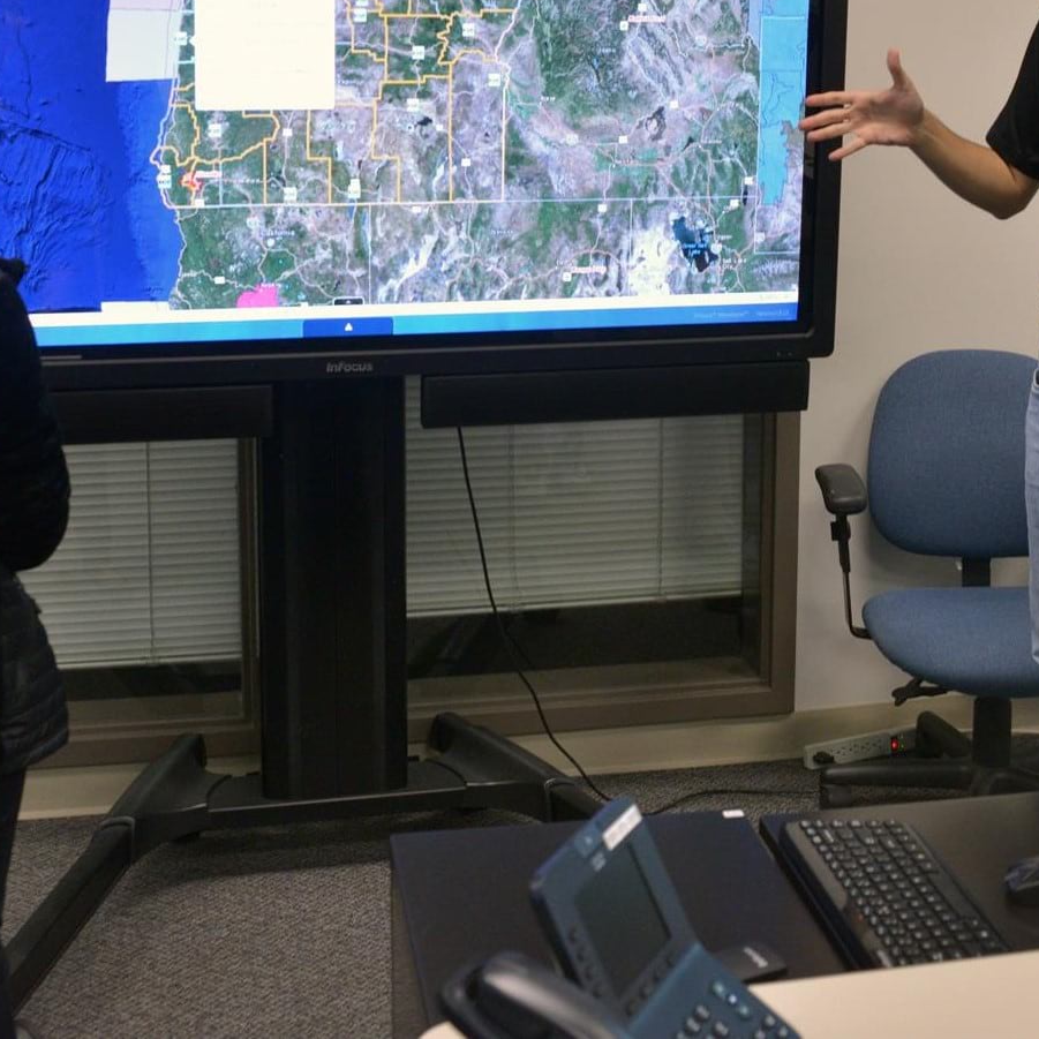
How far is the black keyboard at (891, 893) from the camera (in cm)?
137.7
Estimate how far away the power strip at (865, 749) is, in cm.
355.9
